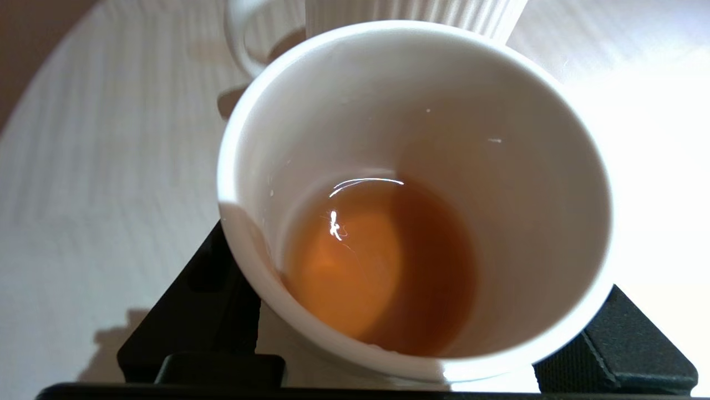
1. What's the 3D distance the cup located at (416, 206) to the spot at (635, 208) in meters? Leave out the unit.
0.170
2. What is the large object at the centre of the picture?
A white cup
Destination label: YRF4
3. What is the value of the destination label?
The destination label is YRF4.
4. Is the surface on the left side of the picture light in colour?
Yes, the surface on the left side is light in colour.
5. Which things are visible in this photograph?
The photograph shows a white cup containing amber liquid, part of another white cup, black gripper fingers and a pale surface.
